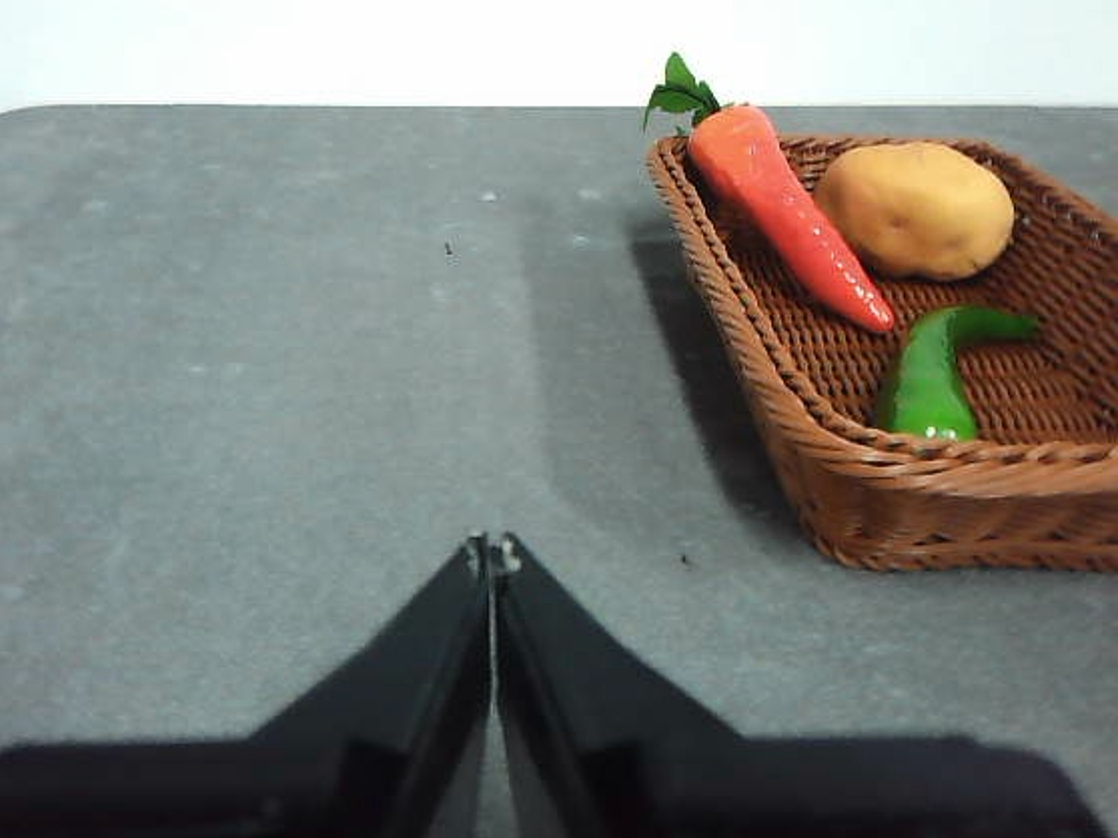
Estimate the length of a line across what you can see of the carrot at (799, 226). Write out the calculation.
Actual size ≈ 17.0 cm
Opposite edges: (667, 63), (883, 329)
Size in pixels = sqrt((883 - 667)^2 + (329 - 63)^2) = 343 px
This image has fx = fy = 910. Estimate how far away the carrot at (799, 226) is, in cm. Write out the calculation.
Distance from the camera = focal length * actual size / size in pixels = 910 * 17.0 / 343 = 45.1 cm
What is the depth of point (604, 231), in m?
0.52
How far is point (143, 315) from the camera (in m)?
0.42
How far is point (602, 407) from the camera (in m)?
0.37
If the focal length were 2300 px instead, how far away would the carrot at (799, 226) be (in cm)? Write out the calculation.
Distance from the camera = focal length * actual size / size in pixels = 2300 * 17.0 / 343 = 114.0 cm
